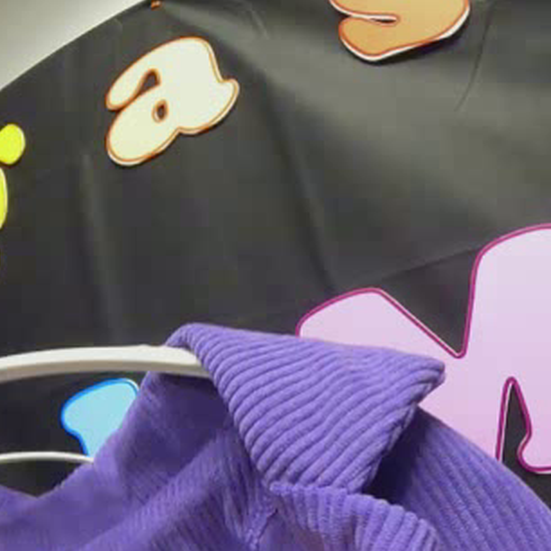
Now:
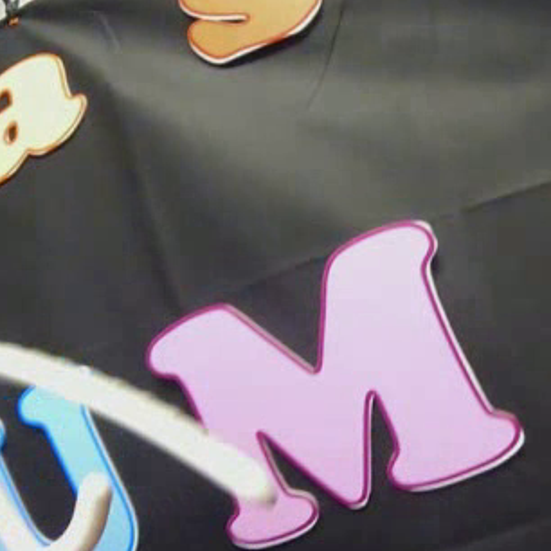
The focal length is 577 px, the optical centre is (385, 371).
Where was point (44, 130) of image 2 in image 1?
[195, 111]
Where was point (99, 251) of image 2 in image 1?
[252, 229]
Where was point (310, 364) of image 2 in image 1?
[455, 349]
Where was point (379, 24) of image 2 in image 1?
[522, 34]
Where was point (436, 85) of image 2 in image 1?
out of view
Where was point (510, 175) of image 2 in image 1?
out of view
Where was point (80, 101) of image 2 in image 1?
[232, 86]
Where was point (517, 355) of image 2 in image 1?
out of view
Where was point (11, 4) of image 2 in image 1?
out of view
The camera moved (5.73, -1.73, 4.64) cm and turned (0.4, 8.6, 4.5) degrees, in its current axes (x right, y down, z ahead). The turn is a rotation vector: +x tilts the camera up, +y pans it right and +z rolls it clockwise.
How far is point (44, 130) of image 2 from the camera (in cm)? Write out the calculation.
In image 1: (195, 111)
Lens distortion: too large to triangulate
Depth by eye ≈ 64.4 cm
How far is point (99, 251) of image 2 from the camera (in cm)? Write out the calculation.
In image 1: (252, 229)
Lens distortion: too large to triangulate
Depth by eye ≈ 62.6 cm
